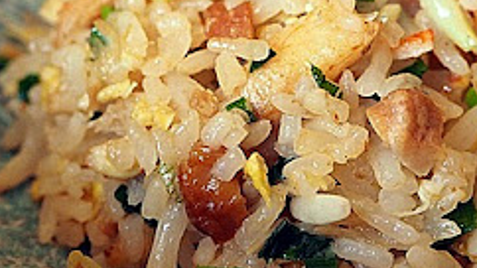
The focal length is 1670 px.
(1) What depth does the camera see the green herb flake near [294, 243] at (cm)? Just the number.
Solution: 22.6
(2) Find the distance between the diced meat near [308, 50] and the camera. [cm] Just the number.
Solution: 22.8
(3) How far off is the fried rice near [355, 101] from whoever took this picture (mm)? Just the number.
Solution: 228
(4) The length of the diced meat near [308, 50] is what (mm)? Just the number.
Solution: 19
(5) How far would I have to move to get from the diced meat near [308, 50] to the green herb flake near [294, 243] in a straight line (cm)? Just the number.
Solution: 2.6
